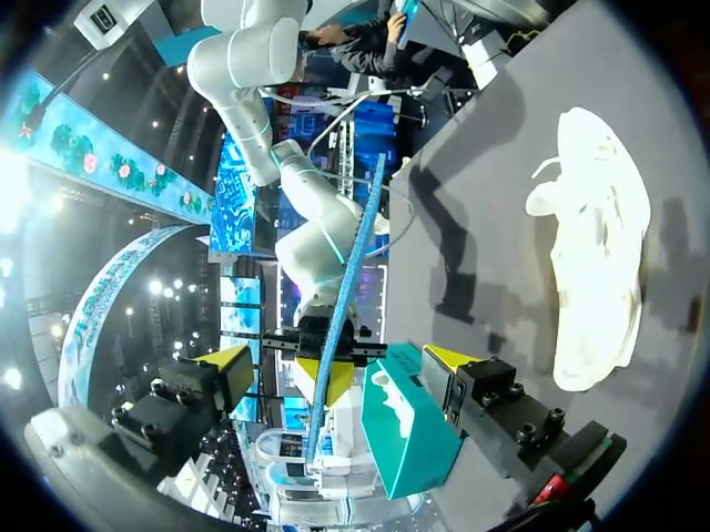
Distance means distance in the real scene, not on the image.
Going straight from the spot at pixel (204, 239) to the spot at pixel (219, 302) covers 1.78 metres.
The spot at pixel (520, 173) sits 0.28 metres from the camera.
Going straight from the spot at pixel (517, 329) to the spot at pixel (265, 319) covers 6.08 metres.
Straight-line distance, the spot at pixel (520, 173) to the spot at pixel (224, 155): 3.10 metres.
The spot at pixel (224, 155) lies at roughly 2.44 metres from the camera.
In terms of distance to the camera, between the spot at pixel (219, 302) and the spot at pixel (517, 329) the larger belongs to the spot at pixel (219, 302).
Looking through the camera, the spot at pixel (204, 239) is about 4.82 metres away.
